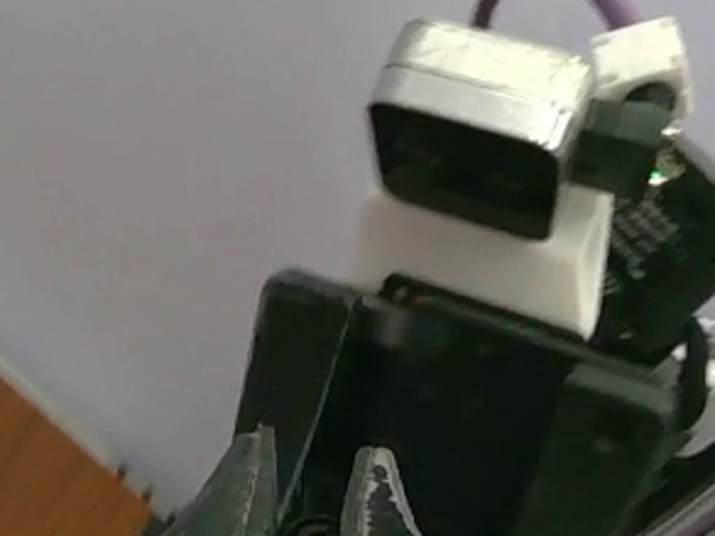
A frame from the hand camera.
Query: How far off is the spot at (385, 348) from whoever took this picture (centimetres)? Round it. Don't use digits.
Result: Twenty centimetres.
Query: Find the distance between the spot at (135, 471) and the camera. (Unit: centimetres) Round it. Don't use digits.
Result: Eighty-two centimetres.
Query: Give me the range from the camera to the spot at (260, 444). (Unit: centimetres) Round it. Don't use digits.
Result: Fourteen centimetres.
